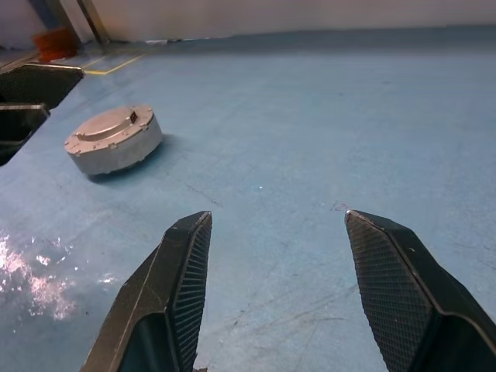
(1) Can you estimate how wide the motor housing actually is, in cm? Round it. Number only.
Solution: 9
(2) how far away is the motor housing from the camera in this shot
Answer in cm. Round it. Number only.
Solution: 30
